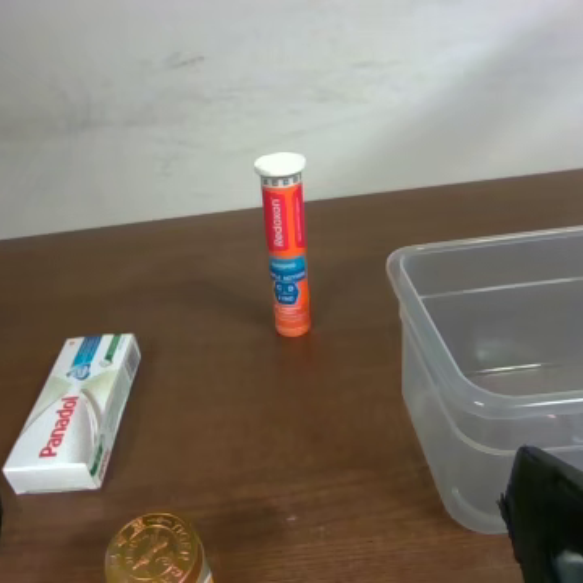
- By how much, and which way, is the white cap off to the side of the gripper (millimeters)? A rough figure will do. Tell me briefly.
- Looks like 14mm to the right.
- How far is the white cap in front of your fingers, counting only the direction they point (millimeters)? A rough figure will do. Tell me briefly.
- Around 272mm forward.
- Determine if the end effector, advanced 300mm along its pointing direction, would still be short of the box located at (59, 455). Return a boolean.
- false
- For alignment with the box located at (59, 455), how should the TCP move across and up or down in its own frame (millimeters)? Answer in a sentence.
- Move the gripper 111mm to the left and 140mm down.
